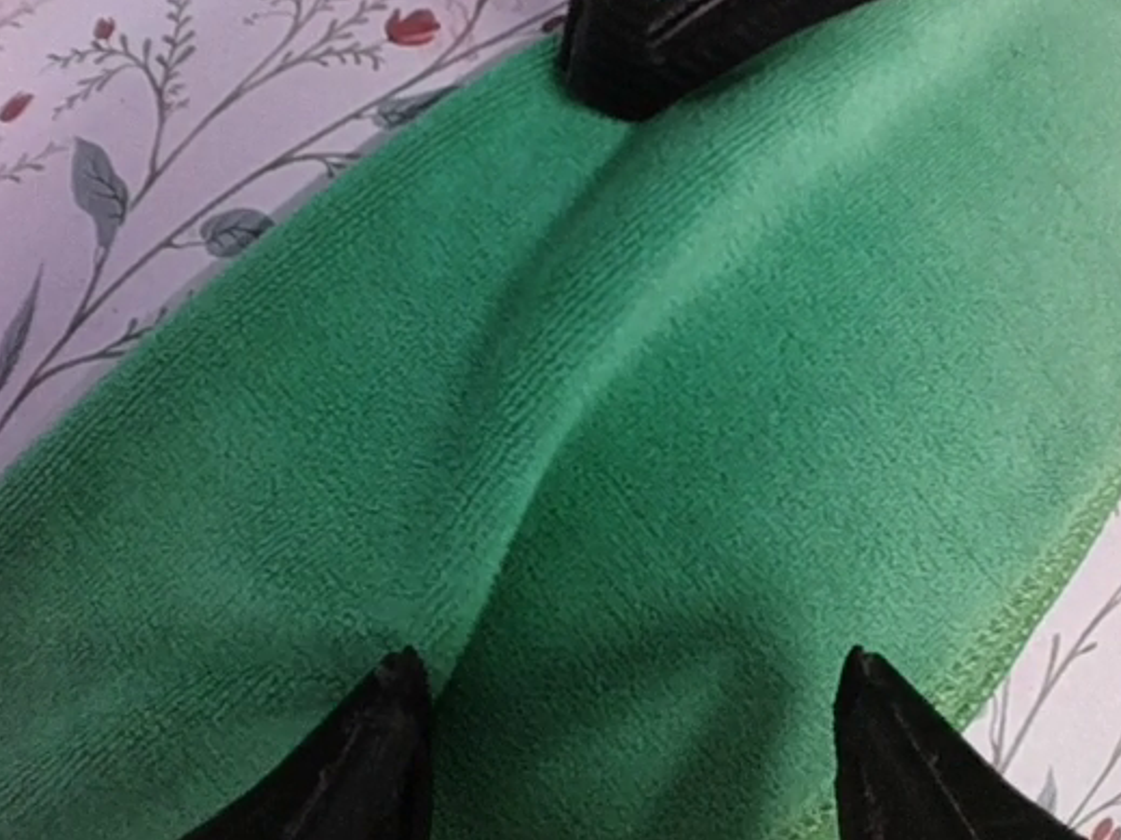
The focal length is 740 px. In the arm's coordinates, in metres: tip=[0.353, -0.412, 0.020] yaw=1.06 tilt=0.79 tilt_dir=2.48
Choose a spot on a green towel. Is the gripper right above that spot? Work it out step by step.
Green towel: pixel (623, 417)
Where the gripper would land: (626, 683)
Error right in the image: about 0.000 m
Error up in the image: about 0.041 m
Image right, in the arm's axes = (cos(yaw), sin(yaw)) = (cos(1.06), sin(1.06)) = (0.489, 0.872)
Image up, in the arm's axes = (-sin(yaw), cos(yaw)) = (-0.872, 0.489)
Move = error right * image right + error up * image up = 0.000 * (0.489, 0.872) + 0.041 * (-0.872, 0.489) = (-0.036, 0.020) m
Goal = tip + move = (0.353, -0.412) + (-0.036, 0.020) = (0.317, -0.392) m
Length of the move = sqrt((-0.036)^2 + 0.020^2) = 0.041 m
Lined up (within 0.02 m)? 0.041 >= 0.02, so no
